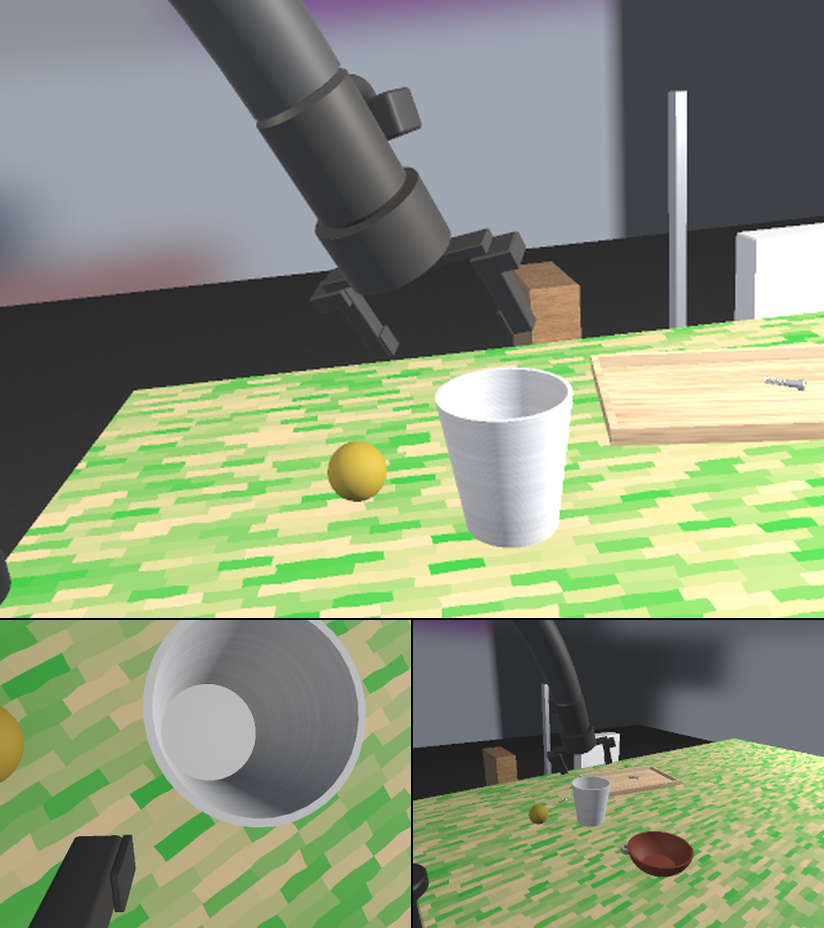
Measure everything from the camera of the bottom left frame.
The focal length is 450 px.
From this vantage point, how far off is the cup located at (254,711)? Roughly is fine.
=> 9 in.
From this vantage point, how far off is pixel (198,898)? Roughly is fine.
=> 9 in.
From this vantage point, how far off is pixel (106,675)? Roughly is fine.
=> 9 in.
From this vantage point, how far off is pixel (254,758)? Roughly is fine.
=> 9 in.
